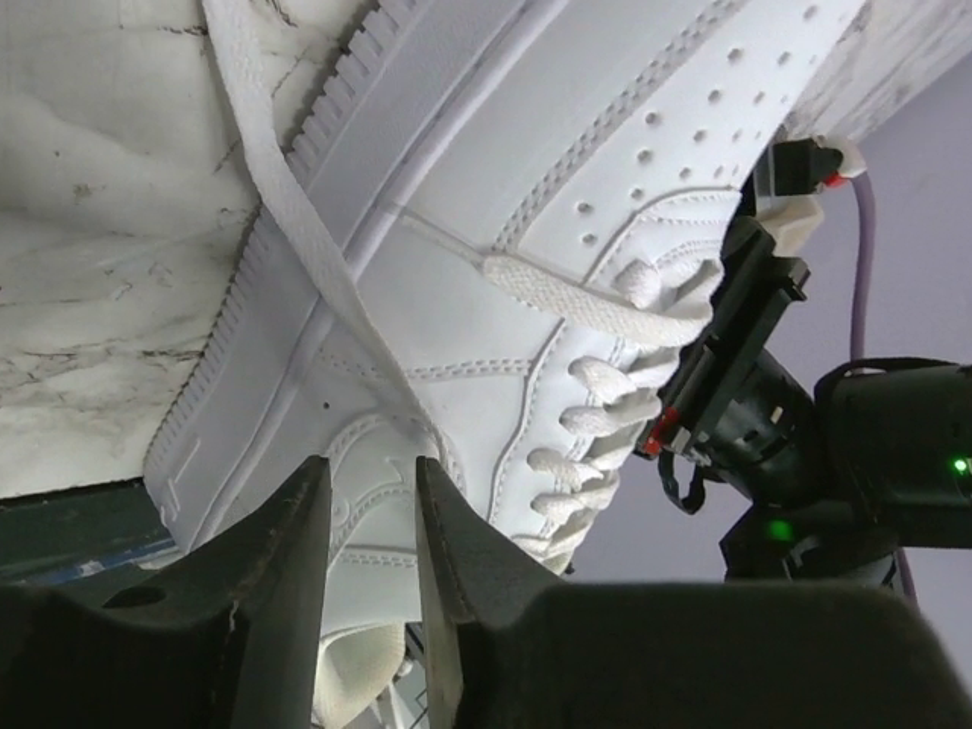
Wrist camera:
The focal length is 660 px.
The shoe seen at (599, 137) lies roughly 0.08m from the fingertips.
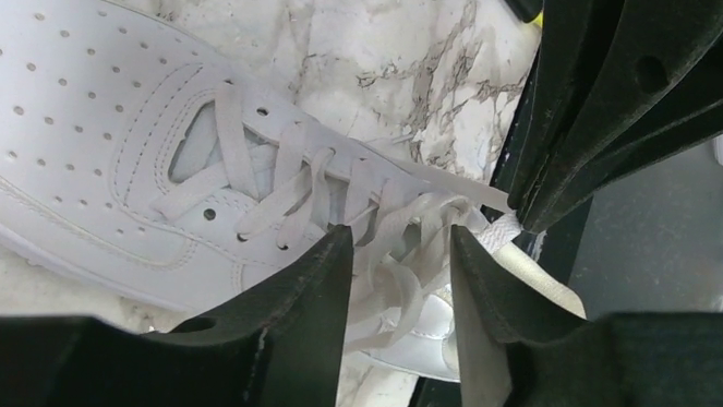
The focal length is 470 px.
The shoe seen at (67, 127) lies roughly 0.10m from the fingertips.
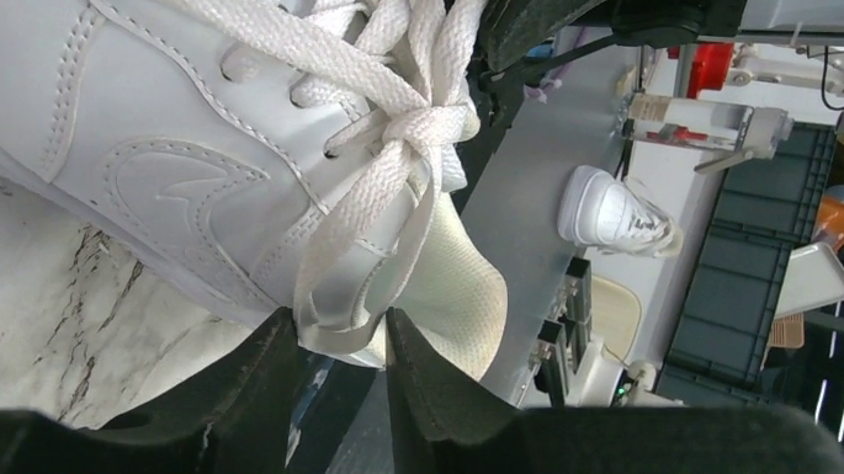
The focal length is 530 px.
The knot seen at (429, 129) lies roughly 0.06m from the fingertips.
